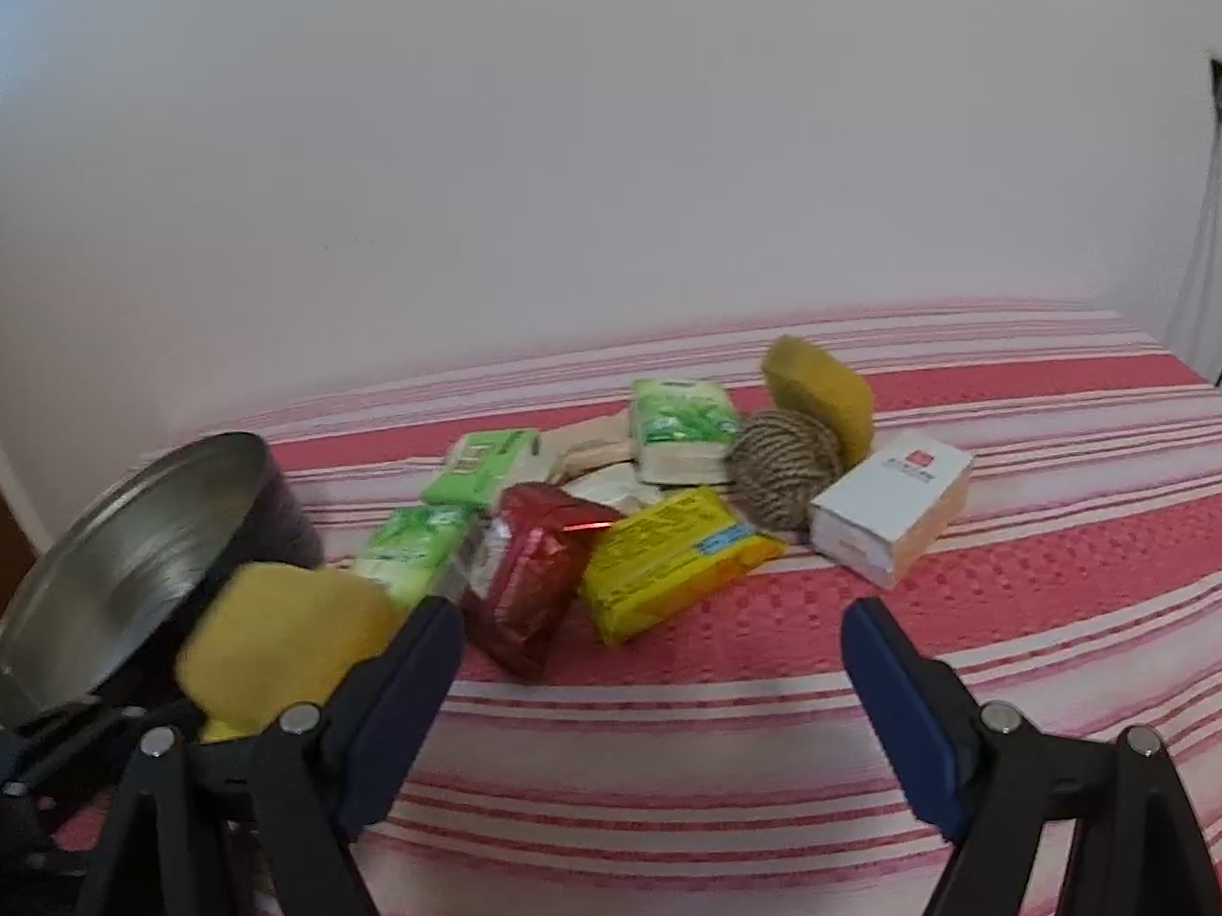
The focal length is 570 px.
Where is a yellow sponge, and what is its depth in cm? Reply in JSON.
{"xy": [809, 381], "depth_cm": 25.4}
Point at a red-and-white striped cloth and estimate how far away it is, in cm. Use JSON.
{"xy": [677, 825], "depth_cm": 15.6}
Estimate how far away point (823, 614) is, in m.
0.22
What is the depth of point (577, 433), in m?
0.34
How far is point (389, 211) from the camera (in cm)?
42.1
